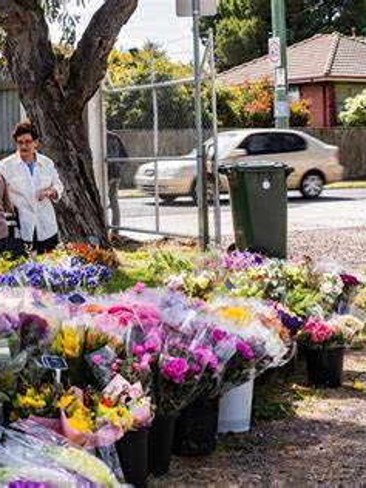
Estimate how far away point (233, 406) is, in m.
6.719
